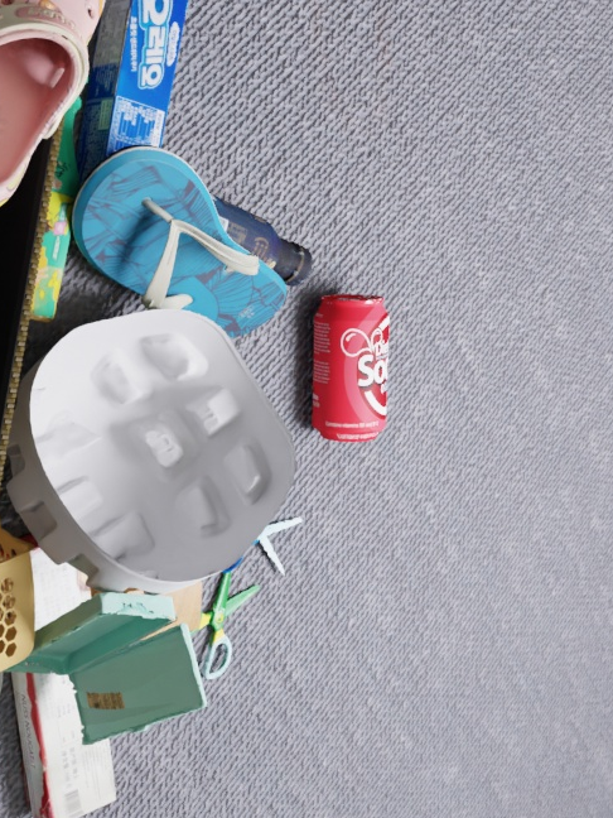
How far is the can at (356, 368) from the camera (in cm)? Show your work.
Opposite edges: (353, 294), (347, 441)
True size ≈ 14.9 cm
Size in the image = sqrt((353 - 347)^2 + (441 - 294)^2) = 147 px
Focal length ≈ 1160 px
Depth = focal length * true size / size in the image = 1160 * 14.9 / 147 = 117.6 cm
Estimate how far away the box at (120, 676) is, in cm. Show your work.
Opposite edges: (12, 670), (175, 612)
True size ≈ 13.8 cm
Size in the image = sqrt((175 - 12)^2 + (670 - 612)^2) = 173 px
Depth = focal length * true size / size in the image = 1160 * 13.8 / 173 = 92.5 cm
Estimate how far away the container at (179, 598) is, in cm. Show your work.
Opposite edges: (83, 587), (203, 585)
True size ≈ 11.2 cm
Size in the image = sqrt((203 - 83)^2 + (587 - 585)^2) = 120 px
Depth = focal length * true size / size in the image = 1160 * 11.2 / 120 = 108.3 cm
